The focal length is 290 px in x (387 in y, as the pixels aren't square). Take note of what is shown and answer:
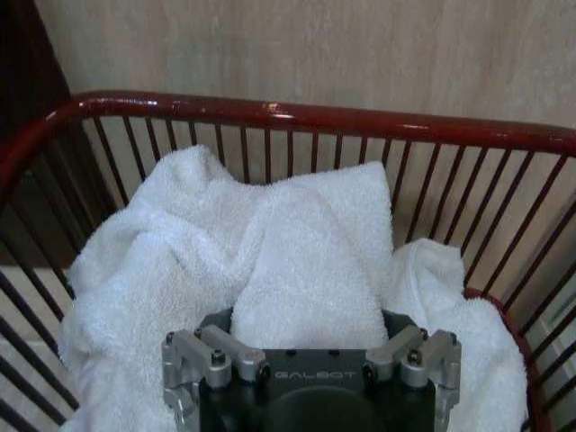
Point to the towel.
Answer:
[297,261]

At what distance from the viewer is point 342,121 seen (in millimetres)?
231
